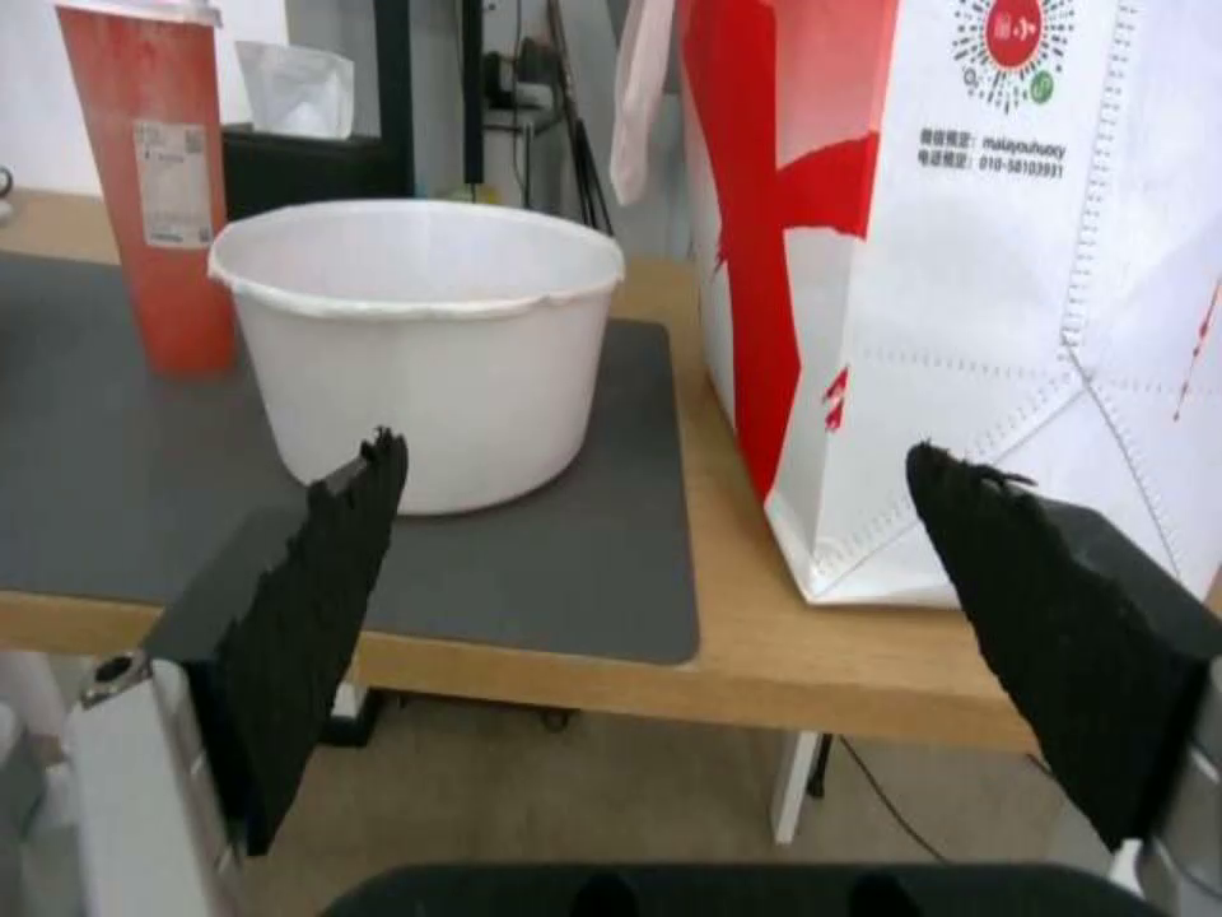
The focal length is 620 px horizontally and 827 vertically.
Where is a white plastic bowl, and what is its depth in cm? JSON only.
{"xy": [419, 345], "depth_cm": 28.6}
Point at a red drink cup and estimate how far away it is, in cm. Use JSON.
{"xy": [153, 192], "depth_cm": 39.7}
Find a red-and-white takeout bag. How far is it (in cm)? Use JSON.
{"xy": [969, 254], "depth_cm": 26.0}
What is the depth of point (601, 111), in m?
2.847
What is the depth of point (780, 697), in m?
0.280
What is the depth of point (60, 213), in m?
0.772
